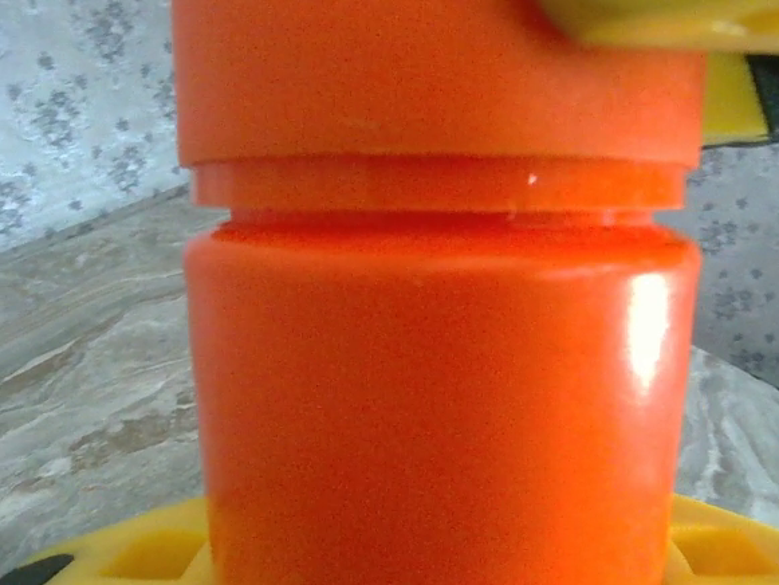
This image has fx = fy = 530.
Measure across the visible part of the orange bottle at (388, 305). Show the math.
Real size ≈ 5.0 cm
Edges: (189, 305), (692, 305)
Size in pixels = 692 − 189 = 503 px
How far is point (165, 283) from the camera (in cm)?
46.5
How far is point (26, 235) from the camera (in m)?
0.46
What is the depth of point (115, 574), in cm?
6.2
